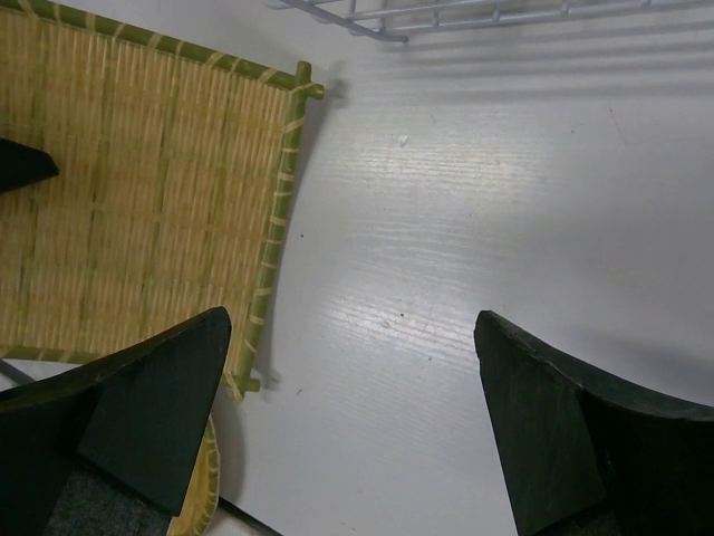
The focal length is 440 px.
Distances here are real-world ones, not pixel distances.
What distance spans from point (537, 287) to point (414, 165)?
0.093 meters

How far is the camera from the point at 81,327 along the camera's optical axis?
0.280 metres

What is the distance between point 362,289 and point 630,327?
142 millimetres

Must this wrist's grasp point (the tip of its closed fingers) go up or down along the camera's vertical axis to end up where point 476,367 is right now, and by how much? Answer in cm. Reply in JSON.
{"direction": "down", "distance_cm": 3.6}

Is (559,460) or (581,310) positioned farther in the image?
(581,310)

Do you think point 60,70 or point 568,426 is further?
point 60,70

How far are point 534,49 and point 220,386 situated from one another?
0.303 metres

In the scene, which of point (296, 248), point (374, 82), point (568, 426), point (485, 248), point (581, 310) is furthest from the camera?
point (296, 248)

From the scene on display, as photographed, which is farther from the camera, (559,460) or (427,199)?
(427,199)

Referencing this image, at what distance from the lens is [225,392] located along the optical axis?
33.1 cm

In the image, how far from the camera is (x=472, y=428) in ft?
0.776

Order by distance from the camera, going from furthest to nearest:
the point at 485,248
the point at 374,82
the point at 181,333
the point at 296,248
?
the point at 296,248
the point at 374,82
the point at 485,248
the point at 181,333

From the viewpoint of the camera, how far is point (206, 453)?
31.7 centimetres

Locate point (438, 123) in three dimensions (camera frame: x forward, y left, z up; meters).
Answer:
(0.237, -0.039, 0.077)

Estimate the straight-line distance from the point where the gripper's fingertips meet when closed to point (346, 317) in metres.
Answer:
0.126

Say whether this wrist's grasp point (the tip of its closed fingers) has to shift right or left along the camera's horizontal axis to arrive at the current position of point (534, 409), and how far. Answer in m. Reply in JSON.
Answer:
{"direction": "right", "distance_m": 0.042}

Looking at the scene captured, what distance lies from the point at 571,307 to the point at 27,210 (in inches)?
12.05

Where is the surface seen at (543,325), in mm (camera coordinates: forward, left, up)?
(216, -88, -29)

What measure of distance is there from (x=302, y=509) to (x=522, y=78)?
299mm

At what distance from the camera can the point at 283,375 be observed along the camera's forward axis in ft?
0.991

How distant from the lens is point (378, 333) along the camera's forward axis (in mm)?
263

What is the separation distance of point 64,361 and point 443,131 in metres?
0.277

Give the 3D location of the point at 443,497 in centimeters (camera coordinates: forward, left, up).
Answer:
(24.7, -4.4, -13.1)

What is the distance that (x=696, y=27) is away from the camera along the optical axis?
179mm

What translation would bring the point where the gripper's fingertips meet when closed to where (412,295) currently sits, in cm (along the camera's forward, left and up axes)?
(10.2, -3.2, 0.2)

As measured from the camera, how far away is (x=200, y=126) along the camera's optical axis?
27.1 centimetres

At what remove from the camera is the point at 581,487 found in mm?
74
